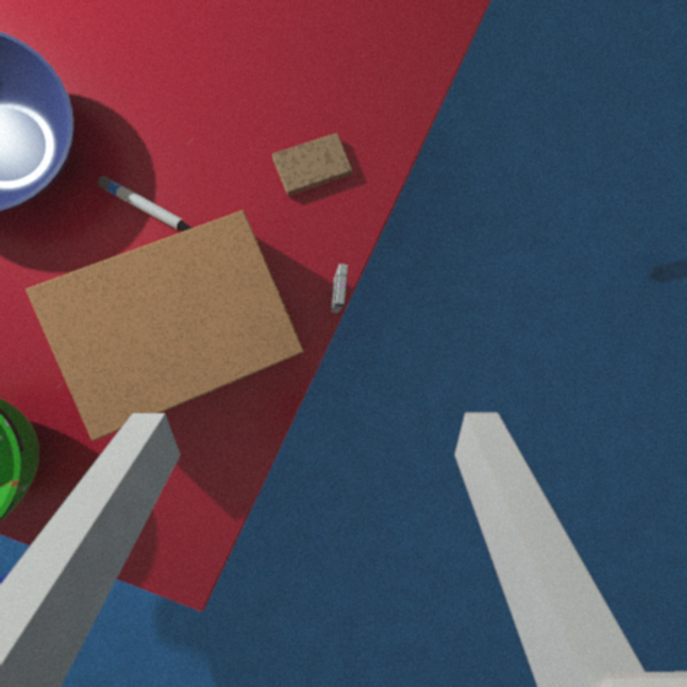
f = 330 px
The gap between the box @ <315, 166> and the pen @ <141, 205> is 3 inches.
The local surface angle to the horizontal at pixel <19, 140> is 0°.
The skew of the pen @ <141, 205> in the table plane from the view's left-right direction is 28°.
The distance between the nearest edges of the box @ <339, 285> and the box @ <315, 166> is 3 inches.
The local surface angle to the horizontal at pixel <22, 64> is 51°.
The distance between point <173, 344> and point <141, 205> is 5 inches.
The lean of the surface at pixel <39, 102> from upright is 57°.
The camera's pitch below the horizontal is 83°.
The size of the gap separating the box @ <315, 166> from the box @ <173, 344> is 2 inches.
